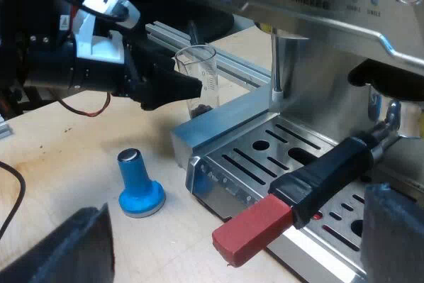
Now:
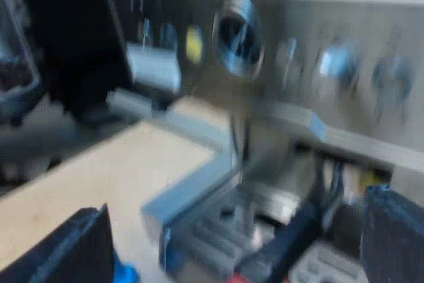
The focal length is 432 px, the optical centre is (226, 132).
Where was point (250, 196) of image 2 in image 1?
[286, 132]
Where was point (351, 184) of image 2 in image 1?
[408, 122]
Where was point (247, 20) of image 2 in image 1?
out of view
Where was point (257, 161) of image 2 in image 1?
[298, 98]
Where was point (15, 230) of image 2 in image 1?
[46, 141]
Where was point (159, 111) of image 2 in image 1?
[198, 45]
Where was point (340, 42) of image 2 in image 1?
out of view
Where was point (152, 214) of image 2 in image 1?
[182, 140]
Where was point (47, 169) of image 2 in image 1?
hidden
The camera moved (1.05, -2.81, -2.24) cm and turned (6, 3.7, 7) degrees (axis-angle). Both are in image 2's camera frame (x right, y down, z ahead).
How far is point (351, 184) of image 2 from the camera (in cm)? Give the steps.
In image 1: (408, 122)
Lens distortion: small
With the camera's turn undone = (408, 122) rotated by (-6, -3.7, -7) degrees = (376, 147)
Shift in y = 147 − 184 = -37 px
Pixels from centre = 147 − 132 = 15 px
Depth = (focal length × move down − pixels from centre × move ahead) / shift = (432 × (-2.81) − 15 × (-2.24)) / (-37) = (-1213.92 − (-33.6)) / (-37) = -1180.32 / (-37) = 31.9 cm
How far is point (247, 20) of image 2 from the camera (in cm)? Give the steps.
In image 1: out of view, so can't triangulate
Estimated depth ≈ 26.1 cm
